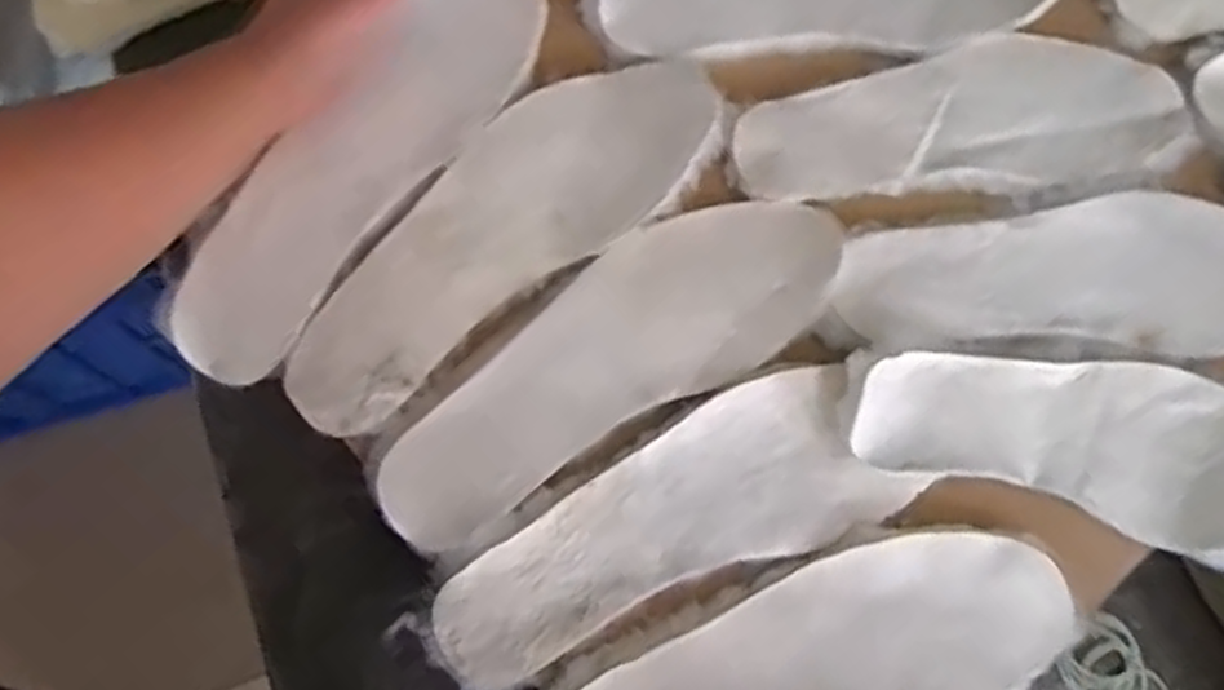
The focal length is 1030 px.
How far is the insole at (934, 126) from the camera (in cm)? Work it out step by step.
Edge pixels: (735, 123), (1185, 108)
Real size ≈ 26.2 cm
Size in the image = √((1185 - 735)² + (123 - 108)²) = 450 px
Distance from the camera = focal length × real size / size in the image = 1030 × 26.2 / 450 = 60.0 cm
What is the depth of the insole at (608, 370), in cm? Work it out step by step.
Edge pixels: (375, 493), (832, 216)
Real size ≈ 28.6 cm
Size in the image = √((832 - 375)² + (493 - 216)²) = 534 px
Distance from the camera = focal length × real size / size in the image = 1030 × 28.6 / 534 = 55.2 cm
